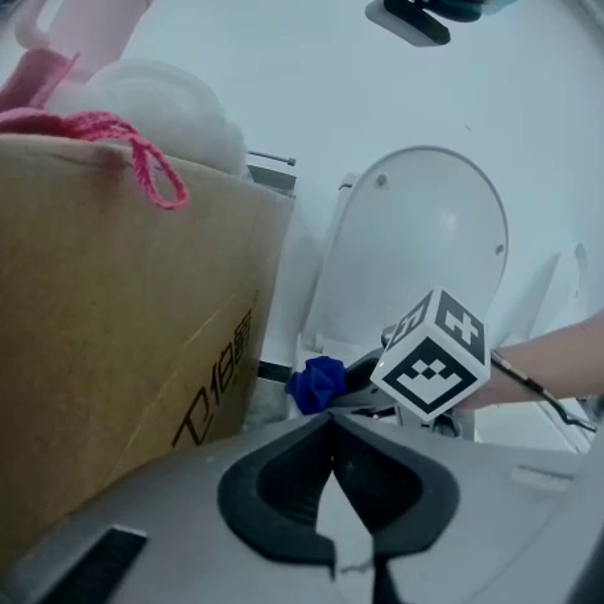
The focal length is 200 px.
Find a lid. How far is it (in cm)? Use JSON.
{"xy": [420, 224], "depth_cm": 29.8}
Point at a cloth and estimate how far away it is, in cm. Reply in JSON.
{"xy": [314, 387], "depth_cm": 23.9}
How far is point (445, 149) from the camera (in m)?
0.243
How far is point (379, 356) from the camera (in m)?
0.252
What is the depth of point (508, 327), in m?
0.709
